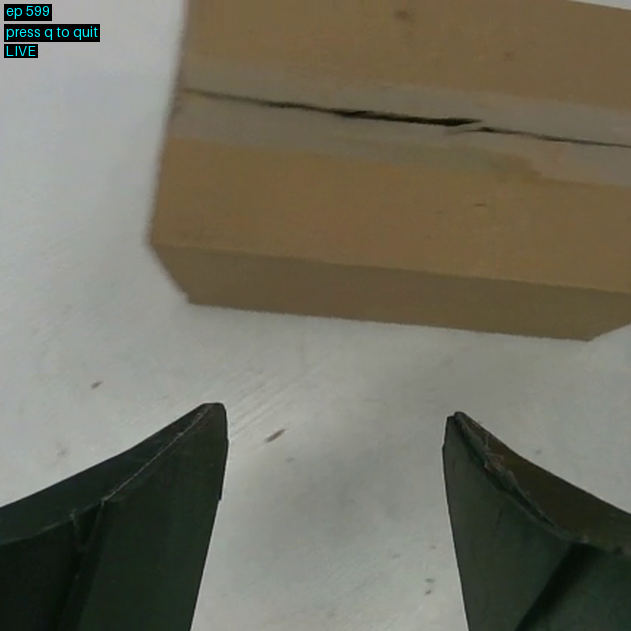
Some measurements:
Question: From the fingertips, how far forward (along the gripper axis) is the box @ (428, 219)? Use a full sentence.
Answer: The forward offset of the box @ (428, 219) from the gripper's fingertips along the approach axis is 141 millimeters.

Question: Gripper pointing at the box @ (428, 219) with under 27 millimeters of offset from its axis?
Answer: No.

